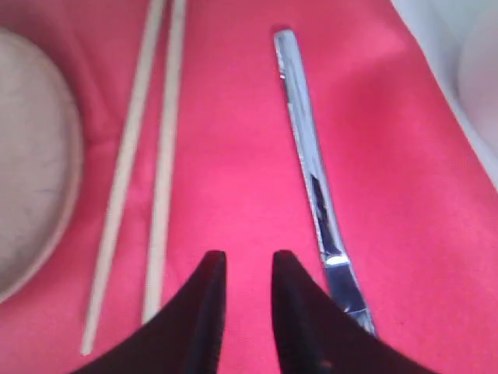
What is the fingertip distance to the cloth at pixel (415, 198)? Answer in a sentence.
The separation between the fingertips and the cloth at pixel (415, 198) measures 8.8cm.

